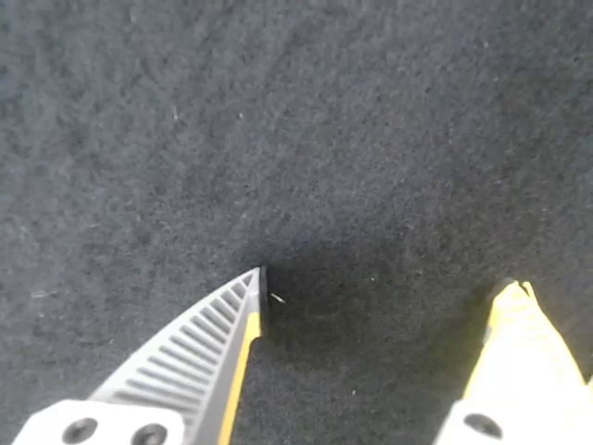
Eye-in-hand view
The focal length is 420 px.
Q1. If I'm looking through this camera, how far away is the spot at (42, 144)?
a) 0.176 meters b) 0.099 meters
A1. b)

Q2. Is the spot at (128, 53) in front of the spot at (400, 262), as seen from the camera?
a) No b) Yes
A2. b)

Q3. Find the distance between the spot at (400, 262) and the spot at (128, 53).
a) 0.085 meters b) 0.041 meters c) 0.179 meters
A3. a)

Q4. Quick check: how far is the spot at (175, 60) from the spot at (42, 144)?
a) 0.037 meters b) 0.068 meters
A4. a)

Q5. Quick sanity check: the spot at (121, 282) more than 0.05 meters out from the camera?
a) No b) Yes
A5. b)

Q6. For this image, is the spot at (590, 185) less than 0.05 meters away from the camera?
a) Yes b) No
A6. b)

